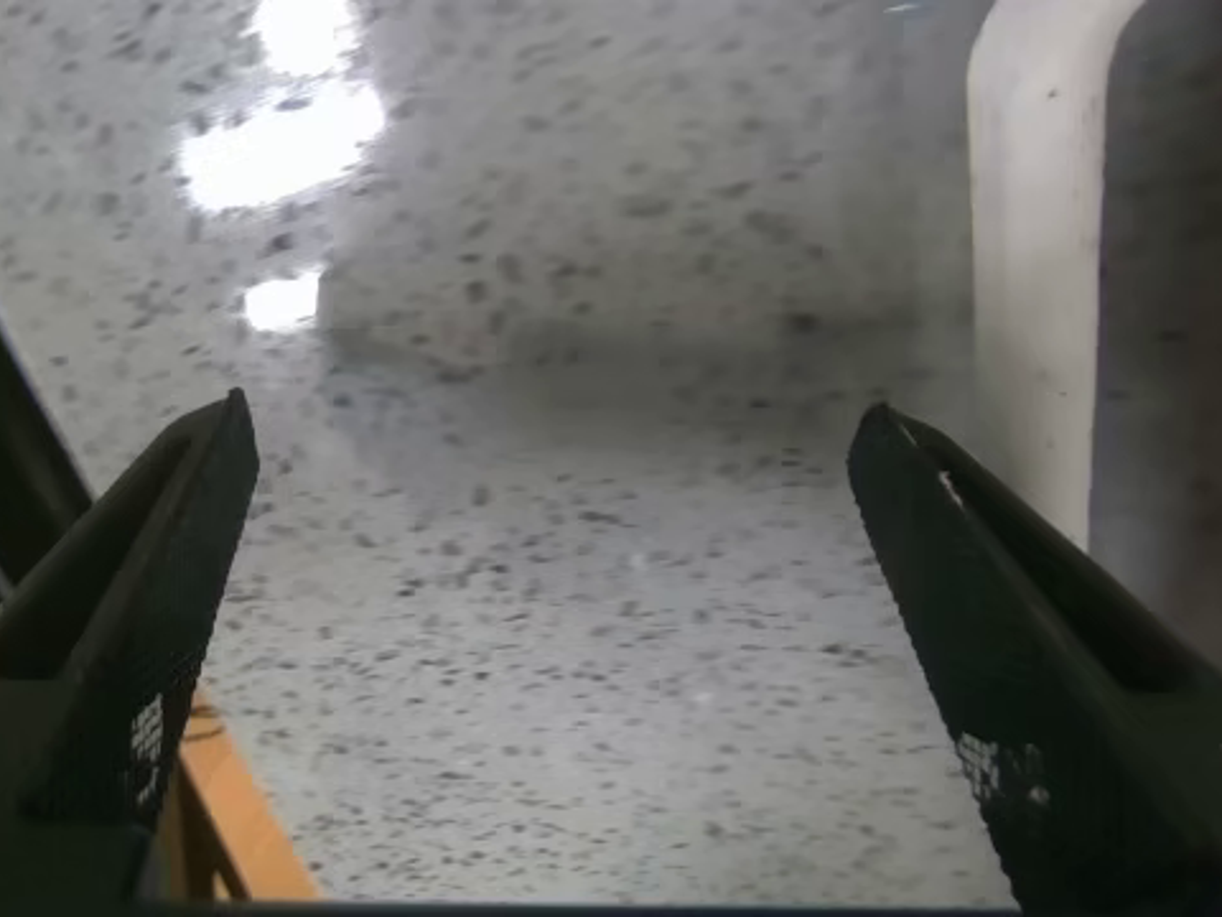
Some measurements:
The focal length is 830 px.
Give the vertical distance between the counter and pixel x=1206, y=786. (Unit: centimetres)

8.1 centimetres.

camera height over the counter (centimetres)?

13.3 centimetres.

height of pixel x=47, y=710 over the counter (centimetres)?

8.5 centimetres.

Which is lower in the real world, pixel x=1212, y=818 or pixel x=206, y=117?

Pixel x=206, y=117.

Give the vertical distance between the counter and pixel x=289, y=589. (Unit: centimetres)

0.0 centimetres.

